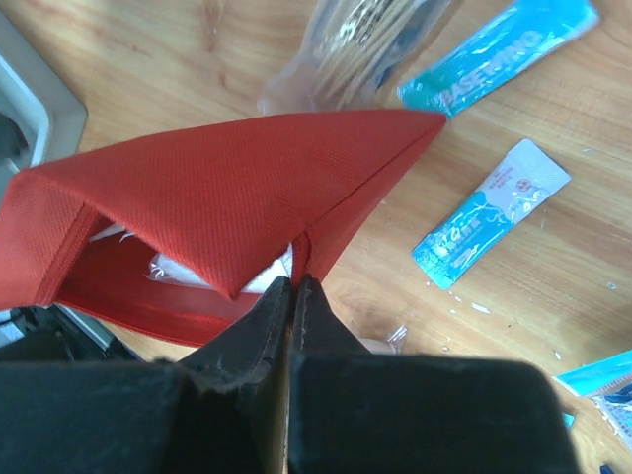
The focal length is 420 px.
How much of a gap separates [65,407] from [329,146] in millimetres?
128

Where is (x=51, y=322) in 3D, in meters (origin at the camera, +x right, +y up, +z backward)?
(-0.269, -0.087, -0.424)

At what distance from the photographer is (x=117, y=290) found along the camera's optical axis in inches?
7.44

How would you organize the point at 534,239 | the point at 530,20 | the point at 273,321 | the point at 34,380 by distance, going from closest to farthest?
1. the point at 34,380
2. the point at 273,321
3. the point at 530,20
4. the point at 534,239

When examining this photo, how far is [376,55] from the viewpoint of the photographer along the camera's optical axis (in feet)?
0.620

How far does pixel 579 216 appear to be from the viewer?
0.173m

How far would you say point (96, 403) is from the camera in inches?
1.27

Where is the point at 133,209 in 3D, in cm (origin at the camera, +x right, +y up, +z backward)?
(-5.0, 0.7, -11.5)

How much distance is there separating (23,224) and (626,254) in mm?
231

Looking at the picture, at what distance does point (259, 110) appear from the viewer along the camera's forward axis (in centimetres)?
23.6

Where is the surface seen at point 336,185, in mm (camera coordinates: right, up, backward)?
(7, 17, -139)

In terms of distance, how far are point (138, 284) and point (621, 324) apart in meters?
0.209

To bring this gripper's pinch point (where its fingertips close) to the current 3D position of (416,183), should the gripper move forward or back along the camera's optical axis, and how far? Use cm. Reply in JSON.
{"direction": "forward", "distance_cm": 5.4}

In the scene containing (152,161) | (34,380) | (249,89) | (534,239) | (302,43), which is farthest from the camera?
(249,89)

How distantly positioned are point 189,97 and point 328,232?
0.556 ft

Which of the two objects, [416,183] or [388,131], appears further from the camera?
[416,183]

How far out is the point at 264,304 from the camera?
11.4 centimetres

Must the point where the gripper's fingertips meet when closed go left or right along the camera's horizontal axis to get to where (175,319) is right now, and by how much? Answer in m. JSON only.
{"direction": "left", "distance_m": 0.052}

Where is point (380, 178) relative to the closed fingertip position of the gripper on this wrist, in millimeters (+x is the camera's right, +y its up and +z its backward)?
(32, 38, -5)

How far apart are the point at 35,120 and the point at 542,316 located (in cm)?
39.5

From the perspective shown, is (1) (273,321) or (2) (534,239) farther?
(2) (534,239)

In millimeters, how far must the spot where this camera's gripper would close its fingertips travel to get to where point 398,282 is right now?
91

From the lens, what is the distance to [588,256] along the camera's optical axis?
0.577 ft

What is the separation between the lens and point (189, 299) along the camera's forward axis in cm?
18.8

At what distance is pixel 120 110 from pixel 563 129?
0.271 metres

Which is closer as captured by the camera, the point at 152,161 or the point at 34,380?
the point at 34,380

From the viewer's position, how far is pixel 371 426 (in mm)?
31
